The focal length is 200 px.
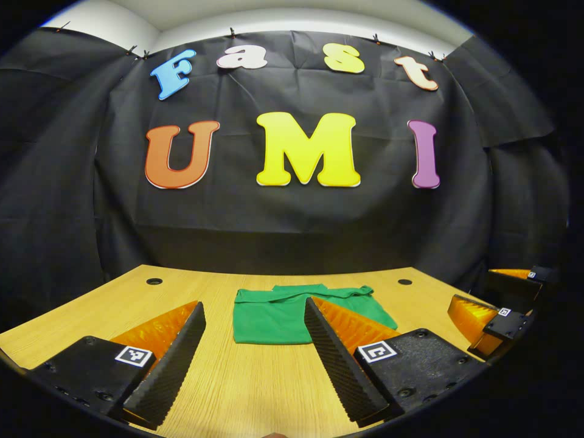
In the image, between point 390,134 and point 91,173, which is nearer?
point 91,173

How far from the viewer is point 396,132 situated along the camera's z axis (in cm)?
71.7

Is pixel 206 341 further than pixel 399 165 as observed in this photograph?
No

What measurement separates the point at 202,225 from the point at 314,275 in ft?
1.44

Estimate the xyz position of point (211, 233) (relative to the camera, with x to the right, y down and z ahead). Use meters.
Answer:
(-0.263, 0.054, 0.598)

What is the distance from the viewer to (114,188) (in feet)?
1.64

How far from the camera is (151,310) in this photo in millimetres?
328

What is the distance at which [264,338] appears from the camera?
30.9 cm

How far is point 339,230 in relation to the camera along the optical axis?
67.7 cm

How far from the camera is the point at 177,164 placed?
1.871 ft

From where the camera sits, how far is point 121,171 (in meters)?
0.51

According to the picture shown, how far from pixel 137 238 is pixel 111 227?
136mm

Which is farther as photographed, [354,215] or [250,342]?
[354,215]

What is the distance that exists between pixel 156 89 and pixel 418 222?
135.1 centimetres

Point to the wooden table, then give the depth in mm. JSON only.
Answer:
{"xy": [109, 309], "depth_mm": 261}

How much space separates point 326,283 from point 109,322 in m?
0.64

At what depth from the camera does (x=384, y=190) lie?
70.4 cm

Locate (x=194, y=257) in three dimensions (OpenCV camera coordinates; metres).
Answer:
(-0.326, 0.152, 0.592)

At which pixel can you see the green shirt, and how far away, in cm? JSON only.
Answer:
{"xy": [286, 309], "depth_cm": 43.5}
